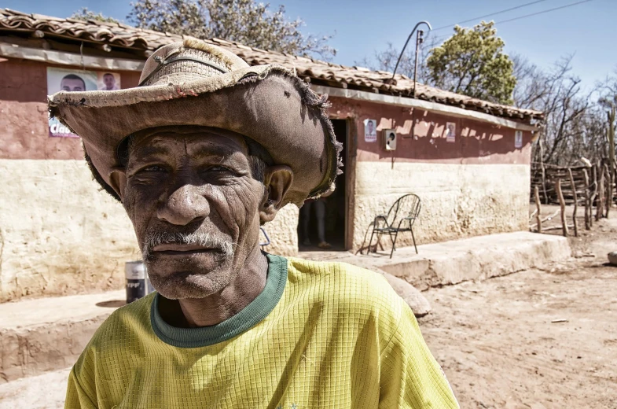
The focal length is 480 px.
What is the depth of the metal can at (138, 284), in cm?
450.4
